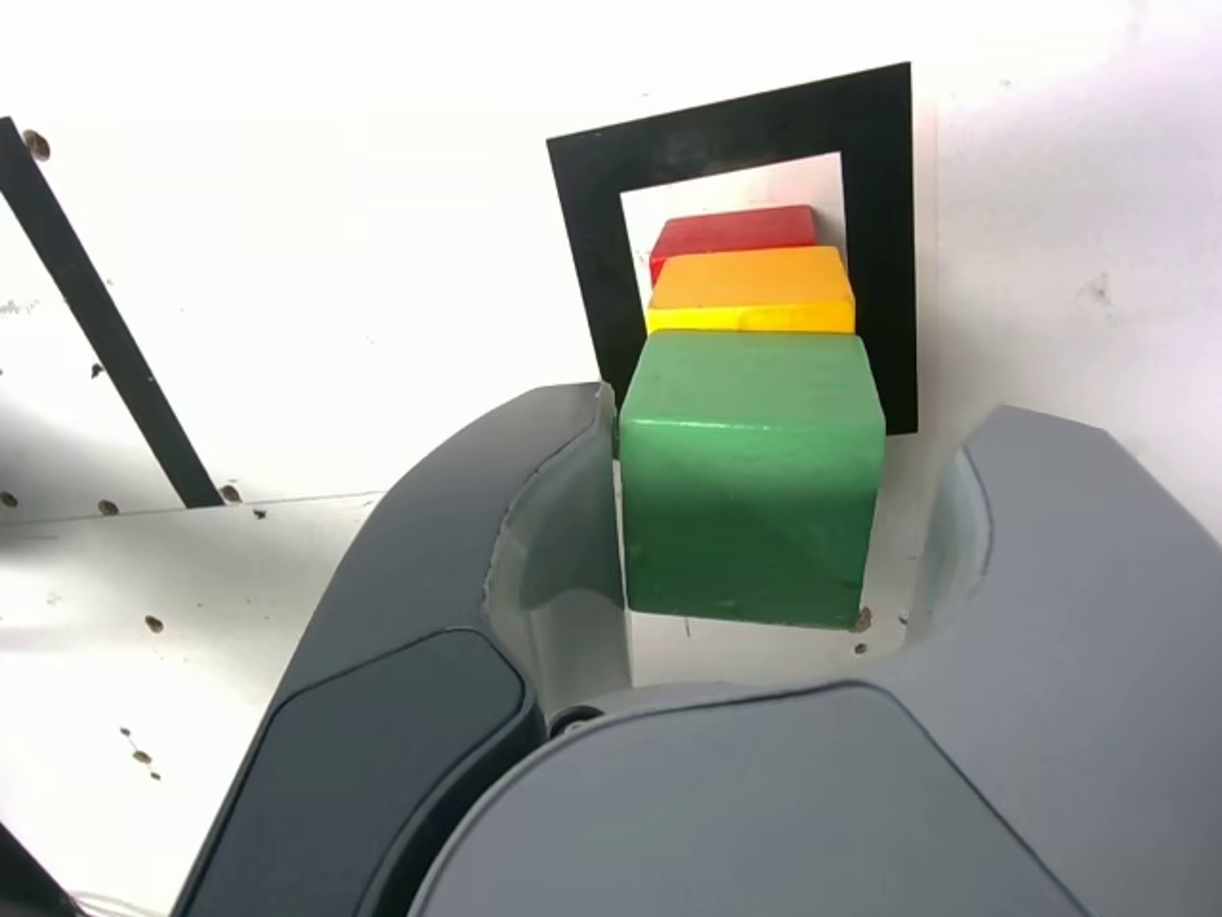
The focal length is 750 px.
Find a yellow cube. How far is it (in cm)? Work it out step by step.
Pixel: (770, 287)
Endpoints: (656, 288), (850, 290)
Size in the image = √((850 - 656)² + (290 - 288)²) = 194 px
Real size ≈ 4.0 cm
Depth = focal length × real size / size in the image = 750 × 4.0 / 194 = 15.5 cm
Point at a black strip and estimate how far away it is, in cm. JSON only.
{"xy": [31, 209], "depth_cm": 25.2}
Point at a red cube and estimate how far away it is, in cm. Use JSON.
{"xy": [778, 228], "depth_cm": 19.0}
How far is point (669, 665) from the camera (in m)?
0.305
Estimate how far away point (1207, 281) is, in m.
0.198
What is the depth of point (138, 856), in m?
0.478
